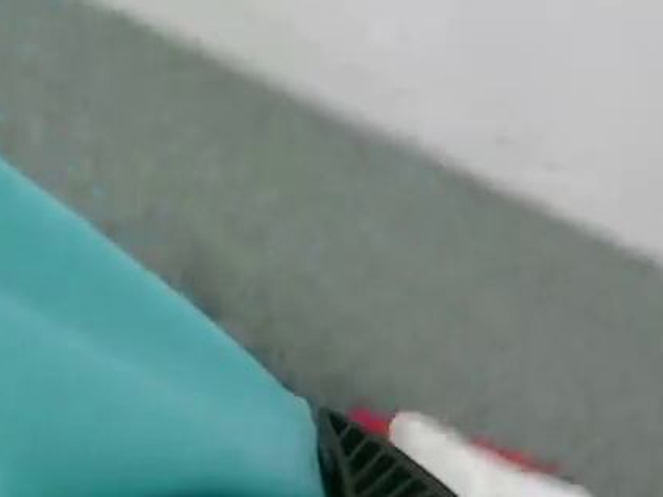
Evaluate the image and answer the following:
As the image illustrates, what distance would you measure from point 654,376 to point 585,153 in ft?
0.610

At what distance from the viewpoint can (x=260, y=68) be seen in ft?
1.873

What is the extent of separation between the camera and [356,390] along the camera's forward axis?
1.429 feet

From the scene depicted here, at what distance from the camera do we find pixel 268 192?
1.660ft

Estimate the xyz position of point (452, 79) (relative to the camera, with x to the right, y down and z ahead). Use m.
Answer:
(0.093, -0.129, 0.549)

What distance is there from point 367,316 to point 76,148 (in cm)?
21.6

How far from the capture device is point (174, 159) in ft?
1.611

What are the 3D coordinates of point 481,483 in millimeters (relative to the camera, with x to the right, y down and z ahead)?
(81, 128, 376)

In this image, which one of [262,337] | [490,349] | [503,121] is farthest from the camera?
[503,121]

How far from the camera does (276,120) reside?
55.2 cm

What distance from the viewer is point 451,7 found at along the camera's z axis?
510mm

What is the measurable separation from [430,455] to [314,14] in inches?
13.31

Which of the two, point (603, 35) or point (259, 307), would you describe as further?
point (603, 35)

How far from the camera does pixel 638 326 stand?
1.872 feet

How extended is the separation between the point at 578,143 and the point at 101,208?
0.365m

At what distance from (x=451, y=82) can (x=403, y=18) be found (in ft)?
0.203

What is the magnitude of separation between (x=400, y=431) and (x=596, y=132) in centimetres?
32.9

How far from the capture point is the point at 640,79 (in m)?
0.522

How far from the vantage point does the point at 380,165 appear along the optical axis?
566 millimetres

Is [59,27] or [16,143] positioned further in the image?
[59,27]

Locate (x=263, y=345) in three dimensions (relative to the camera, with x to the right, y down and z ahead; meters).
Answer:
(-0.041, 0.059, 0.430)

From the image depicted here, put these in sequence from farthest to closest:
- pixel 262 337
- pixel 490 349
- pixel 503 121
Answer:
1. pixel 503 121
2. pixel 490 349
3. pixel 262 337

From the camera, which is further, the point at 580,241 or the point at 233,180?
the point at 580,241
